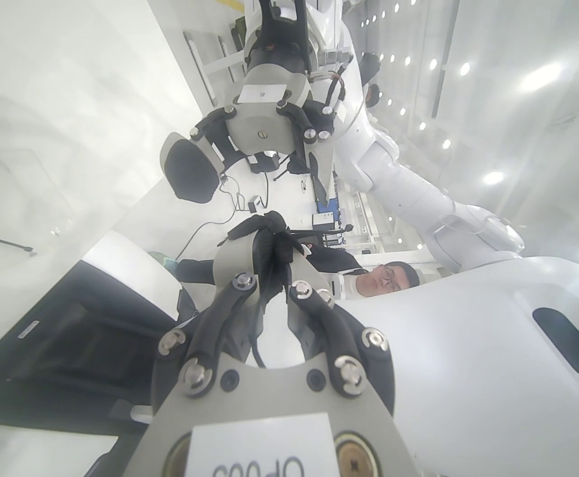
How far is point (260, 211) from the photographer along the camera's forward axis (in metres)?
2.59

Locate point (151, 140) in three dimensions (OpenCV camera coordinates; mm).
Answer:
(-231, -175, 367)

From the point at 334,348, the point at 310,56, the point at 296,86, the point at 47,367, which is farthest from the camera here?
the point at 47,367

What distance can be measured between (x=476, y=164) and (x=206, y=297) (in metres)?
5.21

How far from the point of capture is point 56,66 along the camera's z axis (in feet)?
0.81

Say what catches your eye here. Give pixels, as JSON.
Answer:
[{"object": "zip tie", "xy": [272, 253]}]

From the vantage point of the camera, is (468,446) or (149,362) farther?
(149,362)

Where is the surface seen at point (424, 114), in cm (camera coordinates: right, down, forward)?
(339.1, -284.6, 467.1)

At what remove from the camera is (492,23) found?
318.9 cm

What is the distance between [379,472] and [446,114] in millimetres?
6006

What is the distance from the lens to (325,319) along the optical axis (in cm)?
7.7

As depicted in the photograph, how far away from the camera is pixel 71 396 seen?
0.47m

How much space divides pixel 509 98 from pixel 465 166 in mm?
1157

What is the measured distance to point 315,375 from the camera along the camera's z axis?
6.2 centimetres

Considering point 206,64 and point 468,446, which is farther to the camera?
point 206,64

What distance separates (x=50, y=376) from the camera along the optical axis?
46.4cm

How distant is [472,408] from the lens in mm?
214

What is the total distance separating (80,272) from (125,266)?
0.326ft
